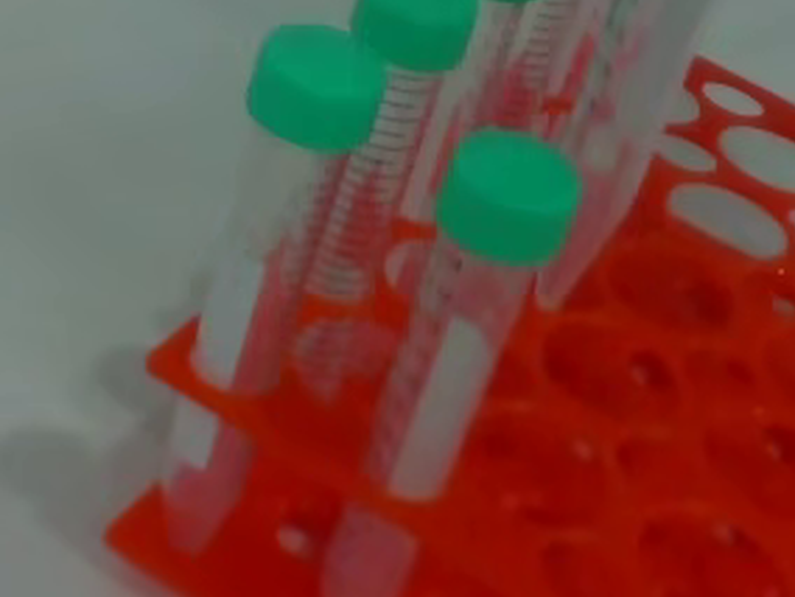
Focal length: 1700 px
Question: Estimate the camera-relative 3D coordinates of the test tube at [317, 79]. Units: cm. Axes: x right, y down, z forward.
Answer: [-0.5, -4.1, 26.1]

